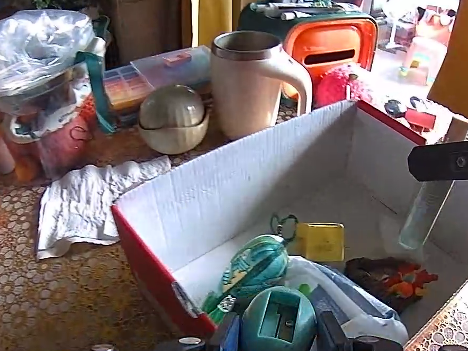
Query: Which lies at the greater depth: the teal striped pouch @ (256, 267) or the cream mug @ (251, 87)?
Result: It would be the cream mug.
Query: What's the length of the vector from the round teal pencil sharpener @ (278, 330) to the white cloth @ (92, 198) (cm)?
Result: Just about 37.3 cm.
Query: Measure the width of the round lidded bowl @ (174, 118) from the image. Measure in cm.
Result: That'd be about 8.9 cm.
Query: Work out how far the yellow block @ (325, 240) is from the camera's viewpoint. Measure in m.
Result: 0.323 m or so.
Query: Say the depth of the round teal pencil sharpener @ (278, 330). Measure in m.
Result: Roughly 0.137 m from the viewpoint.
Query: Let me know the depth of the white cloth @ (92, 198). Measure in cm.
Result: The camera is 43.1 cm from the white cloth @ (92, 198).
